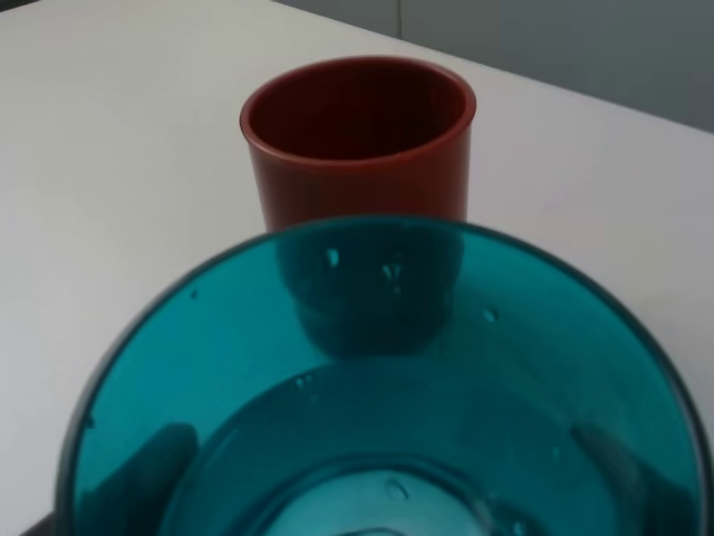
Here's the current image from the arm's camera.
- the surface at x=157, y=206 distance from lens: 13.6 in
- less depth (the surface at x=606, y=239 vs the surface at x=156, y=209): The surface at x=606, y=239
- closer one (the surface at x=99, y=275, the surface at x=22, y=420): The surface at x=22, y=420
- estimated depth of the surface at x=97, y=240: 12.9 in
- the surface at x=89, y=279 depth from viewpoint: 12.1 in
- Euclidean the surface at x=606, y=239–the surface at x=156, y=209: 8.5 in
